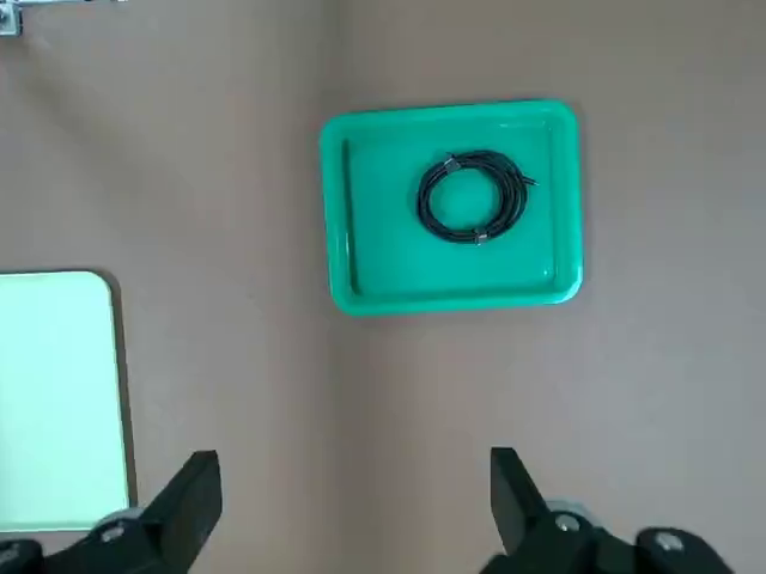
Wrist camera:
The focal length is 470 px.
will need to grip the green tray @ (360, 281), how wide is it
33.9 cm
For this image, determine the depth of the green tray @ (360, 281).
64.3 cm
